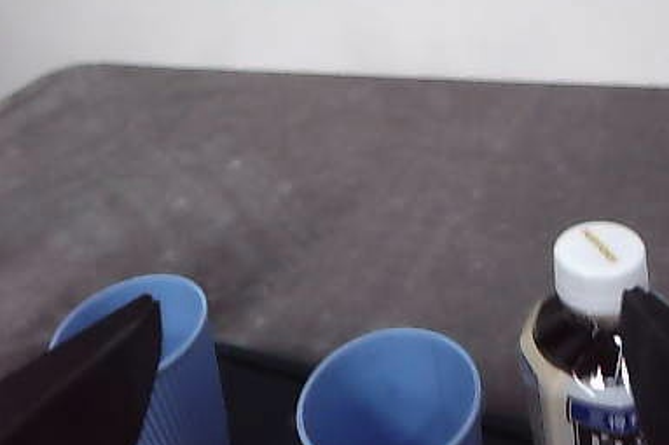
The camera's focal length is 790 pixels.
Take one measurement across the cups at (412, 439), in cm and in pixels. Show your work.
Actual span ≈ 7.6 cm
Endpoints: (301, 443), (481, 438)
Span in pixels = √((481 − 301)² + (443 − 438)²) = 180 px
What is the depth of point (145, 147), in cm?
83.0
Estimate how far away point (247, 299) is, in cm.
59.1
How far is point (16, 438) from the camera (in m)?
0.08
